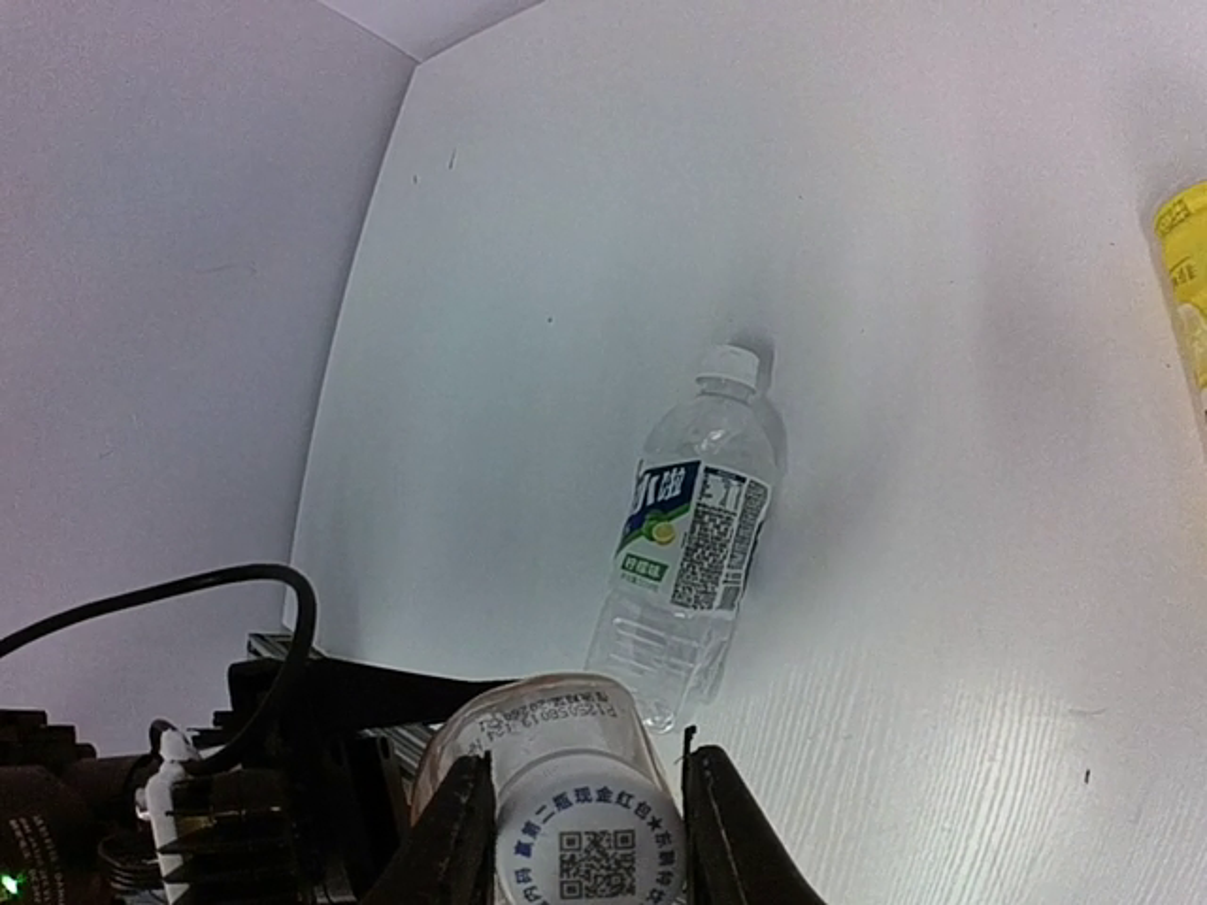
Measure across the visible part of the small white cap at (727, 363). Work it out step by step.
True span ≈ 2.9 cm
Edges: (704, 359), (758, 370)
Apparent span = √((758 - 704)² + (370 - 359)²) = 55 px
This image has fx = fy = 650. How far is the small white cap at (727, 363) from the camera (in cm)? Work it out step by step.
Distance = focal length × true span / apparent span = 650 × 2.9 / 55 = 34.3 cm
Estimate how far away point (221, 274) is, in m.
0.595
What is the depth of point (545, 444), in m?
0.452
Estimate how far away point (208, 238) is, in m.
0.578
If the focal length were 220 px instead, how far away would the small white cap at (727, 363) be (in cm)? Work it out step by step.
Distance = focal length × true span / apparent span = 220 × 2.9 / 55 = 11.6 cm
